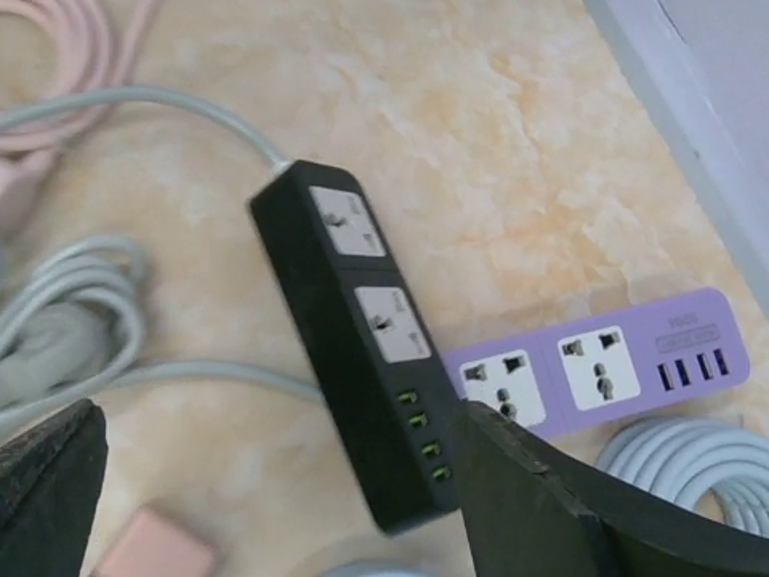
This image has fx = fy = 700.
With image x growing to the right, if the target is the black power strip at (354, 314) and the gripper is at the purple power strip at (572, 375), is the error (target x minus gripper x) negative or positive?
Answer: negative
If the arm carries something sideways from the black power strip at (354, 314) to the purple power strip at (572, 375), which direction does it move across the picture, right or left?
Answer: right
